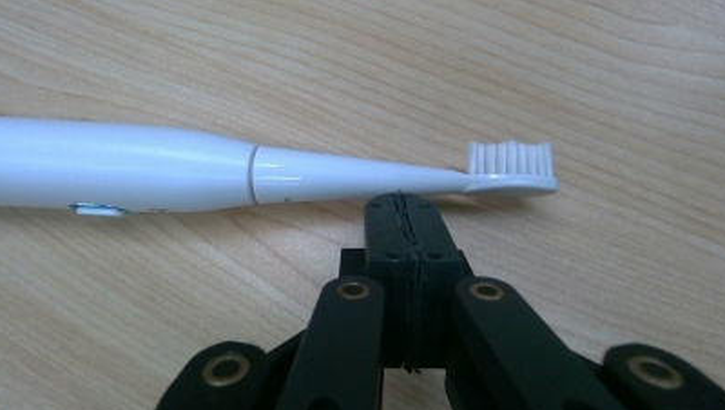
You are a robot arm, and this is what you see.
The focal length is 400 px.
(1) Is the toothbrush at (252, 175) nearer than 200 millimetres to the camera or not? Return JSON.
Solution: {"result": true}
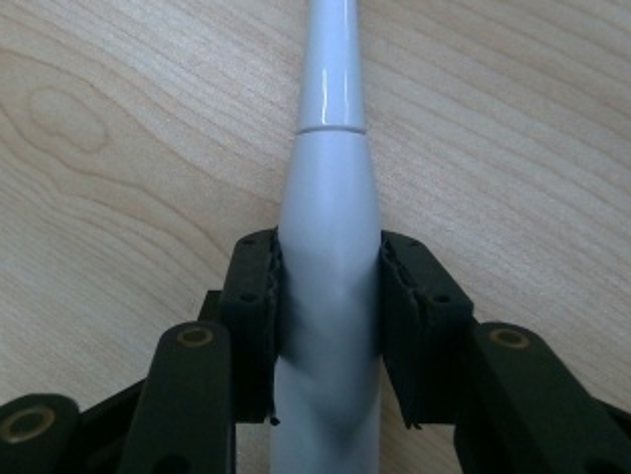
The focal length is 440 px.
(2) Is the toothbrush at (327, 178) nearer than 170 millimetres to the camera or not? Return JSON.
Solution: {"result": true}
